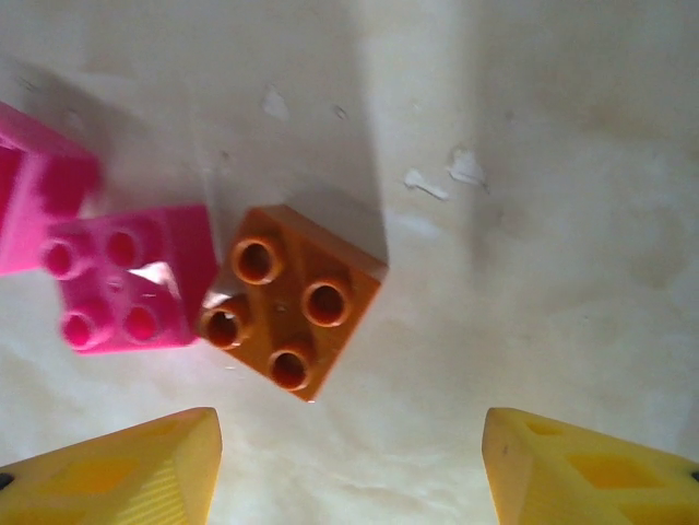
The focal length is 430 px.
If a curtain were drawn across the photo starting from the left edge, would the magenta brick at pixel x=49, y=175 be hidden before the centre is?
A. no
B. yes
B

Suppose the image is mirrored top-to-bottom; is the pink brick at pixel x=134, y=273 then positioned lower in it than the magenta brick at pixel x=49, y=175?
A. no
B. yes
A

